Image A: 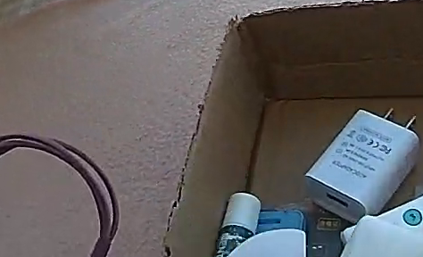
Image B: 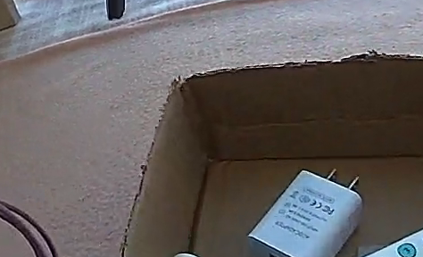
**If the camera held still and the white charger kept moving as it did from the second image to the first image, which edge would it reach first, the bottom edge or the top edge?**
the top edge

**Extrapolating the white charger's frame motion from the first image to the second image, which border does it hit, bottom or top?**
bottom

